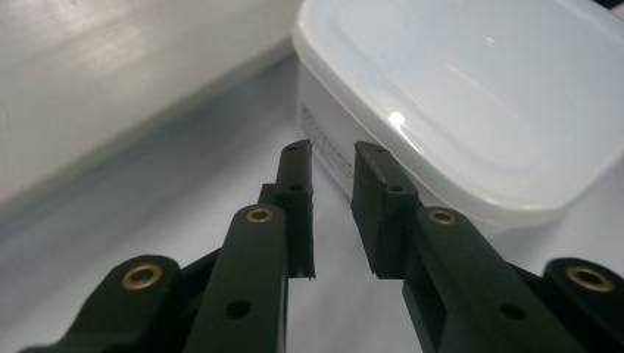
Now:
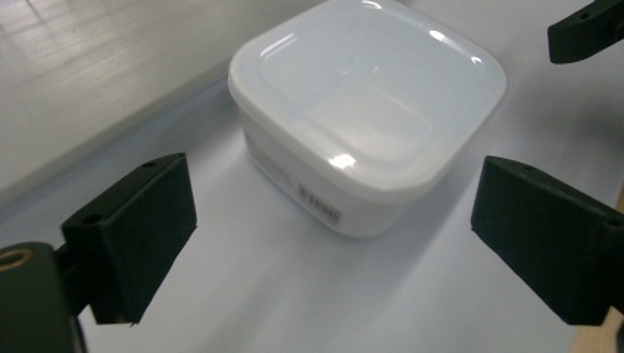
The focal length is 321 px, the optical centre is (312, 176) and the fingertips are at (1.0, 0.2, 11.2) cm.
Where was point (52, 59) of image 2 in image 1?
[44, 39]
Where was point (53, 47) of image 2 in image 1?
[47, 23]
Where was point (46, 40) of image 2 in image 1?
[38, 13]
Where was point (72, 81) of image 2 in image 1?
[69, 71]
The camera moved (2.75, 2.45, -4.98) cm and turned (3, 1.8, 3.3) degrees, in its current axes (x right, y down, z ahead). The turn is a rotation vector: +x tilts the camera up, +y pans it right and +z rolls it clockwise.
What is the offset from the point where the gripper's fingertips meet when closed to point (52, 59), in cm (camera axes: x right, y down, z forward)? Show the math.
Same point in image 1: (44, 39)
Lens distortion: small
Corrected for the turn = (44, 39) rotated by (-3, -1.8, -3.3) degrees = (25, 71)
Shift in x = 25 - 52 = -27 px
Pixels from centre = 25 - 312 = -287 px
Depth = (focal length * move right - pixels from centre * move ahead) / shift = (321 * 2.75 - (-287) * (-4.98)) / (-27) = (882.75 - 1429.26) / (-27) = -546.51 / (-27) = 20.2 cm
Right of the camera ≈ -16.5 cm
Down from the camera ≈ -7.5 cm
Offset = (right, down, depth) - fingertips = (-16.5, -7.5, 20.2) - (1.0, 0.2, 11.2) = (-17.5, -7.7, 9.0) cm
Would the fingertips close on that exact spot? no
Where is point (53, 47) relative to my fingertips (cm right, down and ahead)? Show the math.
Same point in image 1: (47, 23)
Lens distortion: small
Corrected for the turn = (47, 23) rotated by (-3, -1.8, -3.3) degrees = (28, 55)
Shift in x = 28 - 53 = -25 px
Pixels from centre = 28 - 312 = -284 px
Depth = (focal length * move right - pixels from centre * move ahead) / shift = (321 * 2.75 - (-284) * (-4.98)) / (-25) = (882.75 - 1414.32) / (-25) = -531.57 / (-25) = 21.3 cm
Right of the camera ≈ -17.4 cm
Down from the camera ≈ -8.7 cm
Offset = (right, down, depth) - fingertips = (-17.4, -8.7, 21.3) - (1.0, 0.2, 11.2) = (-18.4, -8.9, 10.1) cm
Would the fingertips close on that exact spot? no
